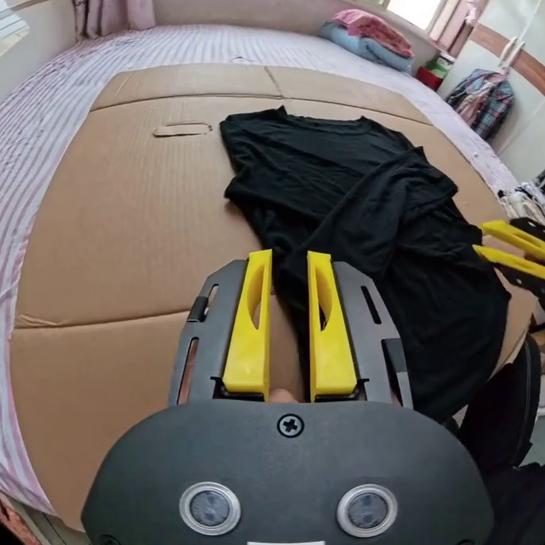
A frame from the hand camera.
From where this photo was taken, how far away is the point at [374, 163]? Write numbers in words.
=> twenty-one inches
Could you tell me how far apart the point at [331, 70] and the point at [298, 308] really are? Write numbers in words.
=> fifty-seven inches
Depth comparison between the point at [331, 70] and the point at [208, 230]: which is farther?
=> the point at [331, 70]
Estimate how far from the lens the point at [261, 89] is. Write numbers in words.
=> twenty-five inches
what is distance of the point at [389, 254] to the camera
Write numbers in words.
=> sixteen inches
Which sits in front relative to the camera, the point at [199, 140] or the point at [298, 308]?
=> the point at [298, 308]
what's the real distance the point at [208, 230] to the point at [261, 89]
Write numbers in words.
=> twenty-six inches
